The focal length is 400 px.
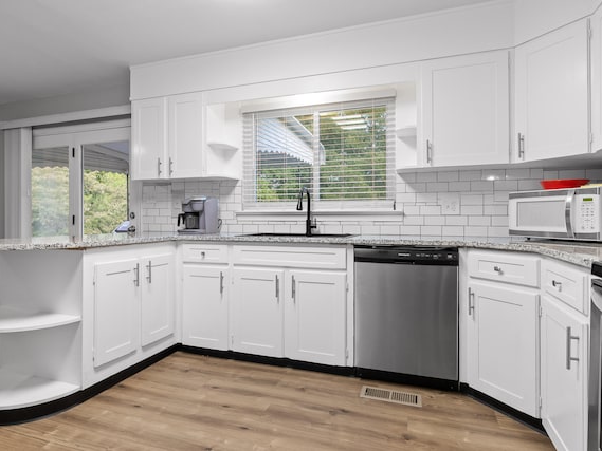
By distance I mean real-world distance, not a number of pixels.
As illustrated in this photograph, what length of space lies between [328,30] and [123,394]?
2912 millimetres

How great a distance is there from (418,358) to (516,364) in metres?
0.57

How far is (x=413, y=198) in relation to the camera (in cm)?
316

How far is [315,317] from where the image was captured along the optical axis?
9.03 feet

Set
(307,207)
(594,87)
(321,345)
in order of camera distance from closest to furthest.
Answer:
(594,87)
(321,345)
(307,207)

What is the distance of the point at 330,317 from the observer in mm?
2716

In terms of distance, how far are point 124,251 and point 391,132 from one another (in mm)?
2230

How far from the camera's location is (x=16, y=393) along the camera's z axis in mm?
2107

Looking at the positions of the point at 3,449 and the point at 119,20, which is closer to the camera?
the point at 3,449

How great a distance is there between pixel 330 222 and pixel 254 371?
1.35m

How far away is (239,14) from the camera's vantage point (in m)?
2.80

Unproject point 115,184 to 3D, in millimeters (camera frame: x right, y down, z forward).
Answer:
(-2048, -456, 4318)

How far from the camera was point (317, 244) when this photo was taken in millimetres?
2744

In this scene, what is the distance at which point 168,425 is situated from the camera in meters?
2.04

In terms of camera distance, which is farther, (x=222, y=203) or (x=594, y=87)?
(x=222, y=203)

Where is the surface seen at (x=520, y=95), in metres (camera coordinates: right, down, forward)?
(1.40, -0.83, 2.59)

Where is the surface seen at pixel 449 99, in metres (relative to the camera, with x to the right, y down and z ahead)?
(1.01, -0.86, 2.76)

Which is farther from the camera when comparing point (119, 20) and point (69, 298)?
point (119, 20)

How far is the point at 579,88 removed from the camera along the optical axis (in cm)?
228

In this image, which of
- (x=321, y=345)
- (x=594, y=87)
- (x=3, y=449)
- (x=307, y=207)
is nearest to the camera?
(x=3, y=449)

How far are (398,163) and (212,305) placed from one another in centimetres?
183

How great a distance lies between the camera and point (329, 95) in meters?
3.38

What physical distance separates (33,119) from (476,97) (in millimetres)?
4671
